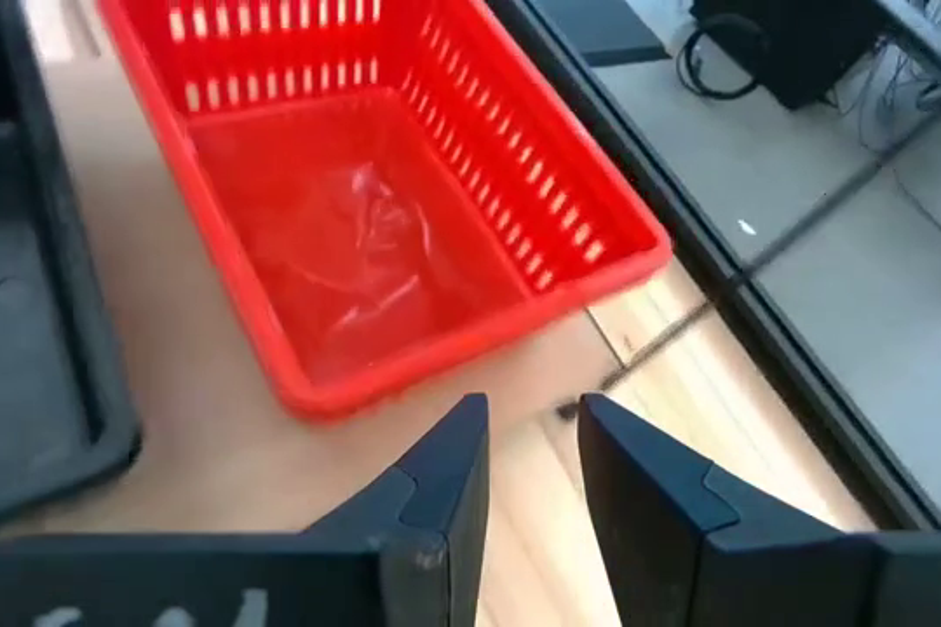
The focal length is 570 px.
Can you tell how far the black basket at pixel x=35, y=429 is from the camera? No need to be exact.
151 millimetres
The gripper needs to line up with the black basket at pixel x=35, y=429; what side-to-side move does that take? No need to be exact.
132 millimetres left
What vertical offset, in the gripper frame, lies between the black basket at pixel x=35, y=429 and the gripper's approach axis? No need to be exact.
26 millimetres down
